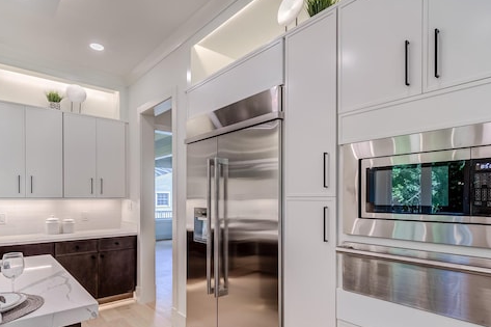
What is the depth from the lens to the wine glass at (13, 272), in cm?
141.7
